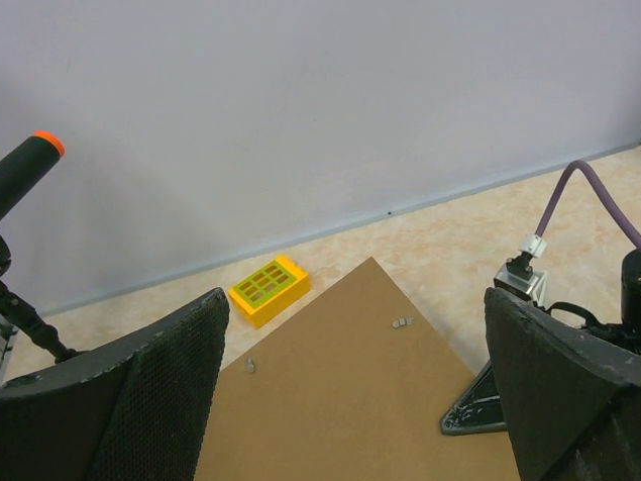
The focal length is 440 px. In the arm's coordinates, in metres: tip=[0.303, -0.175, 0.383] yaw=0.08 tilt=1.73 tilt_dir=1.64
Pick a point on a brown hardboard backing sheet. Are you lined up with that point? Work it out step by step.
Brown hardboard backing sheet: at (323, 419)
Spot straight below the gripper: below the picture
Offset right in the picture ≈ -0.060 m
Offset up in the picture ≈ 0.112 m
Picture right, in the arm's axes = (cos(yaw), sin(yaw)) = (cos(0.08), sin(0.08)) = (0.997, 0.080)
Picture up, in the arm's axes = (-sin(yaw), cos(yaw)) = (-0.080, 0.997)
Move = offset right × picture right + offset up × picture up = -0.060 × (0.997, 0.080) + 0.112 × (-0.080, 0.997) = (-0.069, 0.107) m
Target = tip + move = (0.303, -0.175) + (-0.069, 0.107) = (0.234, -0.068) m
Distance to move = √((-0.069)² + 0.107²) = 0.127 m
Lined up (within 0.02 m)? 0.127 ≥ 0.02, so no
